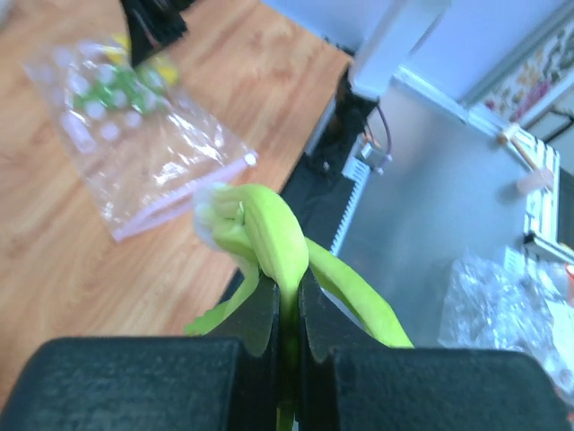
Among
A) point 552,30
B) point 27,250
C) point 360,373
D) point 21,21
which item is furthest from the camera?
point 552,30

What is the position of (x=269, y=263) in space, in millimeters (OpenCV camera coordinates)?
(-8, 15, 117)

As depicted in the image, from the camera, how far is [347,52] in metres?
0.853

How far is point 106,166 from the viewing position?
545 millimetres

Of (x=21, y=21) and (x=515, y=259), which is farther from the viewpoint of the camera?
(x=515, y=259)

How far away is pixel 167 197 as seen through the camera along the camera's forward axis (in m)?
0.554

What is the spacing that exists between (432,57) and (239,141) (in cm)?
51.5

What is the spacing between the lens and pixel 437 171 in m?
0.755

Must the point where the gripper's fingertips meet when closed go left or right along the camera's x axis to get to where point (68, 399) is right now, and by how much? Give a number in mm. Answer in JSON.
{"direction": "left", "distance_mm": 18}

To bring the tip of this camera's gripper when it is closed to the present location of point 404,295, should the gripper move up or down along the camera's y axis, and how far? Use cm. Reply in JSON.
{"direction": "down", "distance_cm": 11.7}

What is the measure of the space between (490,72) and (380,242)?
493mm

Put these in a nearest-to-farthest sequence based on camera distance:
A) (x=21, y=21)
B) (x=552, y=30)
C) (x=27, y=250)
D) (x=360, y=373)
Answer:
(x=360, y=373) < (x=27, y=250) < (x=21, y=21) < (x=552, y=30)

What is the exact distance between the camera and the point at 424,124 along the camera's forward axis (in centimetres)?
79.8

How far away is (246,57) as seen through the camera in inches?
27.95

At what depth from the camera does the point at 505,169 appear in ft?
2.711

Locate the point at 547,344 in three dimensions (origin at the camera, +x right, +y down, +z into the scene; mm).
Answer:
(439, 217, 596)

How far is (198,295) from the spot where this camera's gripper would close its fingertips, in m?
0.404

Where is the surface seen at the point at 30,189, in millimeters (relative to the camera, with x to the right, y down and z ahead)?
(-379, -41, 498)

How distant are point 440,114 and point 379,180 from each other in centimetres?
28.1

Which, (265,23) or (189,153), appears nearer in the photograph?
(189,153)

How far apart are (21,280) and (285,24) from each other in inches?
27.52

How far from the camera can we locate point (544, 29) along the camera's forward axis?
2.194 feet

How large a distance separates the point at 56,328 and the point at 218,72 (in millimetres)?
509

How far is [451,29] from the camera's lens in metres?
0.742

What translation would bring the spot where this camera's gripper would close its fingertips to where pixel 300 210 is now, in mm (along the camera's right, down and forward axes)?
(13, -34, 468)

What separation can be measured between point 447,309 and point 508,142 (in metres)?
0.486

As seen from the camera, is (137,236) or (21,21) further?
(21,21)
